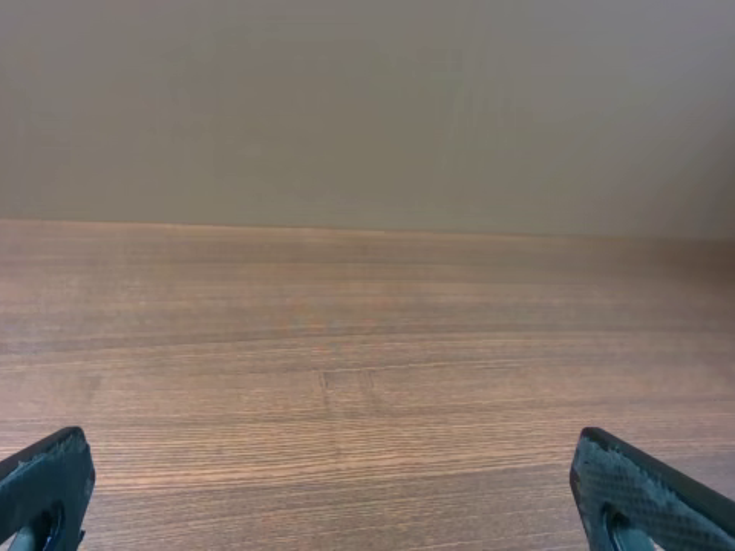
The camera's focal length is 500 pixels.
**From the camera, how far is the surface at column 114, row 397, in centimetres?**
32.8

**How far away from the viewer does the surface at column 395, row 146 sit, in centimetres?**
60.1

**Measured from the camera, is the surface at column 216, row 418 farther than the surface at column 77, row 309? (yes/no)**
No.

